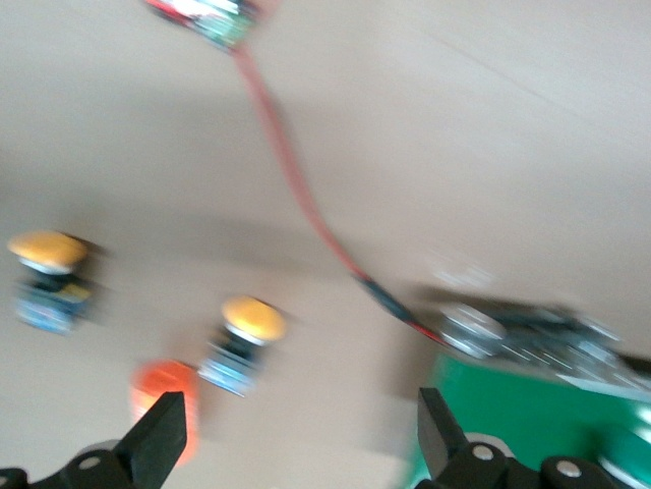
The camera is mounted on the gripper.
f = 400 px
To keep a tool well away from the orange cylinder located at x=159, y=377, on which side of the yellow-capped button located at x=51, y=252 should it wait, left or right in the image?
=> left
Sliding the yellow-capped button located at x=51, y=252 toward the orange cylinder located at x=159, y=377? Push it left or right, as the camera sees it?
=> right
